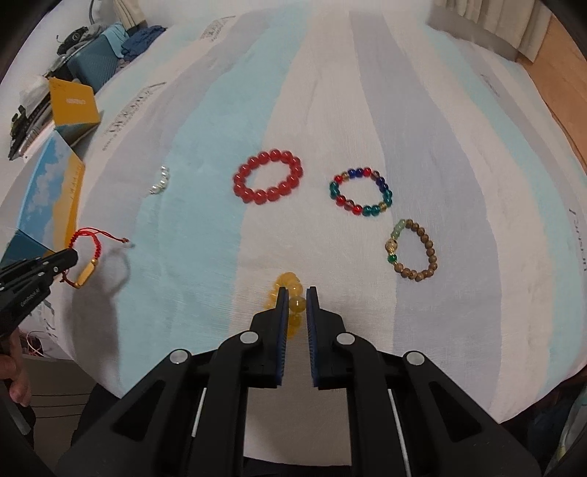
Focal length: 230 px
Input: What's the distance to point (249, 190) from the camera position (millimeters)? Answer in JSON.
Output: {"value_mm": 223}
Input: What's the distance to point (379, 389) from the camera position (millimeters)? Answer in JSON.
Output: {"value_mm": 49}
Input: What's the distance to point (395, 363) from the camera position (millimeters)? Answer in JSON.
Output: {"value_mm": 65}
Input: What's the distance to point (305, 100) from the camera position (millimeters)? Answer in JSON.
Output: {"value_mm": 306}
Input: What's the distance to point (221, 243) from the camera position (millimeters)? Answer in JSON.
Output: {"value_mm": 211}
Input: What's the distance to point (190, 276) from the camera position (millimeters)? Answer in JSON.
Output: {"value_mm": 198}
